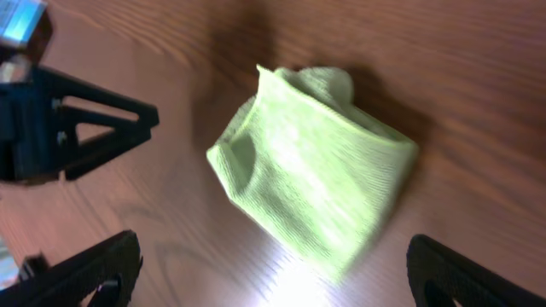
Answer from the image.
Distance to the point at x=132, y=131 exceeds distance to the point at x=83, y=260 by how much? The point at x=132, y=131 sits 13.6cm further back.
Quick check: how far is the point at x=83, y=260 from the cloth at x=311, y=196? Somewhere around 16.6cm.
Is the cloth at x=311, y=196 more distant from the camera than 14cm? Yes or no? Yes.
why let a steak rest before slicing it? Resting helps the meat hold on to its juices when it's cut.
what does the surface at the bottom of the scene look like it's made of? wood, or a wood-look finish
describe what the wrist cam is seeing A crumpled, pale greenish cloth lies on a brown wood-grain surface, with black gripper parts at the edges of the view.
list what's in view crumpled cloth, wood-grain surface, black gripper parts
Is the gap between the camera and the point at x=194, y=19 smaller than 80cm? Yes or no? Yes.
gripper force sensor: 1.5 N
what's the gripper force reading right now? The gripper force reads 1.5 N.
